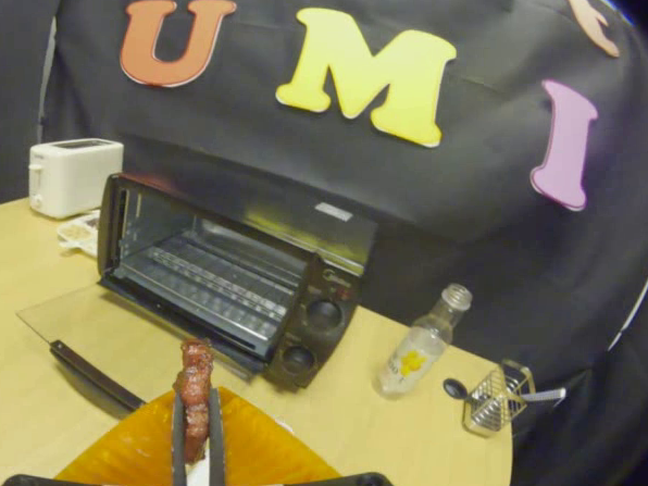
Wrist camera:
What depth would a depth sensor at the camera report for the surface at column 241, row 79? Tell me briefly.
Close to 70.1cm.
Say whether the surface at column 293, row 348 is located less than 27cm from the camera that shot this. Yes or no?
No.
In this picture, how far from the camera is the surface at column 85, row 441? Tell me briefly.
Around 22.6cm.
